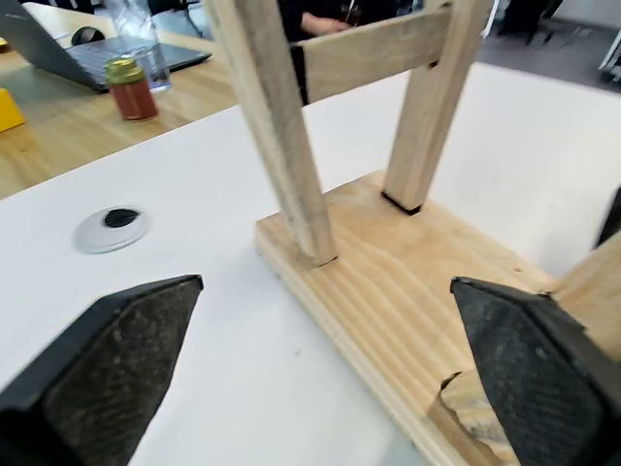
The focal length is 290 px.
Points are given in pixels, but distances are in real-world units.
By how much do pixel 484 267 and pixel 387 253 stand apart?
64 mm

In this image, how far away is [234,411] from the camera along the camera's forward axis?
16.4cm

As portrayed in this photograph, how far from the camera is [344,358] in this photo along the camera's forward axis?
0.182 metres

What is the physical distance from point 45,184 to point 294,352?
0.317m

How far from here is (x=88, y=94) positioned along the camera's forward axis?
1.584 ft

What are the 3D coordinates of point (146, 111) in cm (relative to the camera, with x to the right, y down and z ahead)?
(-24.6, -20.4, 41.9)

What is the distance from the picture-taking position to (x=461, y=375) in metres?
0.131

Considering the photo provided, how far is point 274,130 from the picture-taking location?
0.131 metres

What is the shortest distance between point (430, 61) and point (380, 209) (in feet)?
0.336

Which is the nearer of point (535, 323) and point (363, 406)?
point (535, 323)

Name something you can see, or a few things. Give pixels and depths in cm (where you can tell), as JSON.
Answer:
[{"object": "wooden desk", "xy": [59, 147], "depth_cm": 37.1}, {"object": "laptop", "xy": [98, 53]}]

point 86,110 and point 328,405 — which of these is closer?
point 328,405

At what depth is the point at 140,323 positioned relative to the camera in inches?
2.65

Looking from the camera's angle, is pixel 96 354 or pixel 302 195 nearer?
pixel 96 354

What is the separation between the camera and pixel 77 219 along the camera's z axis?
0.875 ft

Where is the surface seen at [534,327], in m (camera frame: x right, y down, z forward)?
(0.045, 0.015, 0.061)

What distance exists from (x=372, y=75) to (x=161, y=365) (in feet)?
0.516

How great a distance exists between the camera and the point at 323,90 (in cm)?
14.1
